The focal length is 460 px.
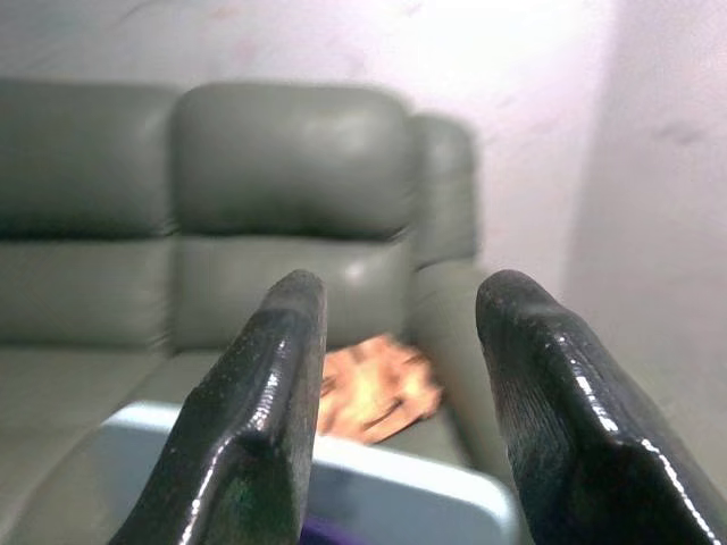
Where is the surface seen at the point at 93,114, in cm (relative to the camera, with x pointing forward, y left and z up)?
(92.4, 53.9, 30.1)

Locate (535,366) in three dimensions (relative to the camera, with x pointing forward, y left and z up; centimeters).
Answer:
(6.9, -2.6, -1.5)

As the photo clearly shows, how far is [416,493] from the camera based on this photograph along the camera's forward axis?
35.3cm

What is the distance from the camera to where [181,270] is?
3.054 ft

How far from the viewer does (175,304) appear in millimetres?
919

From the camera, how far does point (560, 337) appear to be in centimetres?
6.8

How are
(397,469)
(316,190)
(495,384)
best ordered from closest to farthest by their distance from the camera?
(495,384) < (397,469) < (316,190)

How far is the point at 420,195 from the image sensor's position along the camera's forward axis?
97.4 cm

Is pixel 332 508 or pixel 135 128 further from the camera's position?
pixel 135 128

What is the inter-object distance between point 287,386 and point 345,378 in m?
0.754

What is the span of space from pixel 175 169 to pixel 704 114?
3.328 ft

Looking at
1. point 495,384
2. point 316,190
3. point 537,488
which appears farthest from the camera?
point 316,190

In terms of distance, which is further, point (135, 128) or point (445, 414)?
point (135, 128)

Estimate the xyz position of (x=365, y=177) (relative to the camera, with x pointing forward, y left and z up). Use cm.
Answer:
(91.4, -0.3, 17.2)

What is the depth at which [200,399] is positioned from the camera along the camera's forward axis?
0.061 meters

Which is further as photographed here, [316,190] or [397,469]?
[316,190]

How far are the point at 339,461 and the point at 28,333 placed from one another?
822 mm

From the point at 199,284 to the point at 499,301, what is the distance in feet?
2.931

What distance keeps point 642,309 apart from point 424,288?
46.9cm

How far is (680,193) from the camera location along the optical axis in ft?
2.931

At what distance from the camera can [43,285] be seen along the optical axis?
90.5cm

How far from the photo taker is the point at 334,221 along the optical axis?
93.0 centimetres

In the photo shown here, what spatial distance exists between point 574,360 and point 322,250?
0.883m
